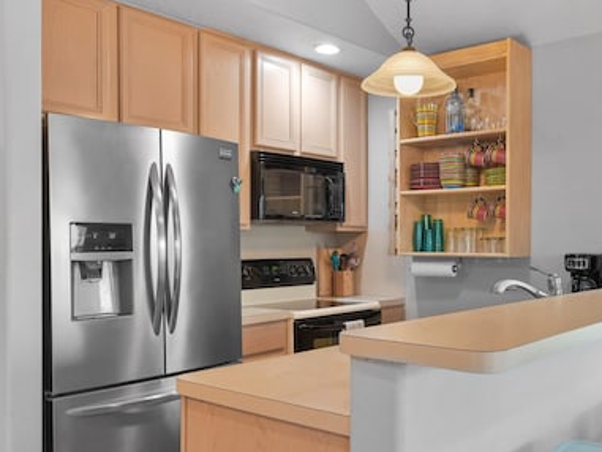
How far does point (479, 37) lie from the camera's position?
369 cm

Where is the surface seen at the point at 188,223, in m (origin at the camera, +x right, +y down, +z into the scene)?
(-0.47, -0.01, 2.92)

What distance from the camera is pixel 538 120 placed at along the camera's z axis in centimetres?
354

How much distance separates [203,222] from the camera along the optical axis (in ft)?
9.77

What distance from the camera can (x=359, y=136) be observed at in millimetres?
4273

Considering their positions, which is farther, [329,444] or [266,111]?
[266,111]

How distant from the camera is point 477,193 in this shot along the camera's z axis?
3723 millimetres

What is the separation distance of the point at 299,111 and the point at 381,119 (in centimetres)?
69

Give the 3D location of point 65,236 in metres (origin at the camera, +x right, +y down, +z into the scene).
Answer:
(-0.85, 0.04, 2.52)

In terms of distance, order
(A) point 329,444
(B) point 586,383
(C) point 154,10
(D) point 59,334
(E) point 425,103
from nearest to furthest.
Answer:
(A) point 329,444 → (B) point 586,383 → (D) point 59,334 → (C) point 154,10 → (E) point 425,103

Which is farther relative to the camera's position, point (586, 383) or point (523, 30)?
point (523, 30)

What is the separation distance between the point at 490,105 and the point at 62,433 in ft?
9.03

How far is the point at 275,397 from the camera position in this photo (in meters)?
1.45

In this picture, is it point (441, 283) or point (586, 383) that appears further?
point (441, 283)

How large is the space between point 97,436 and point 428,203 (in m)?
2.32

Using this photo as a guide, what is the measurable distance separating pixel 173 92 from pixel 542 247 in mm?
2081

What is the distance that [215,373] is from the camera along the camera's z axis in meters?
1.72

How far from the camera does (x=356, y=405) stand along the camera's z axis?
124 centimetres

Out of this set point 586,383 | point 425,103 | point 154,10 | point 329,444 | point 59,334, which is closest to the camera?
point 329,444

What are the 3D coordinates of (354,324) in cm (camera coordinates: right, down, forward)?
(30, 55, 367)

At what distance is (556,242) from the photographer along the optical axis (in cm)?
343

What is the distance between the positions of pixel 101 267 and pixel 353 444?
166 centimetres

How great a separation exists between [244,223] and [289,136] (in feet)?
1.94
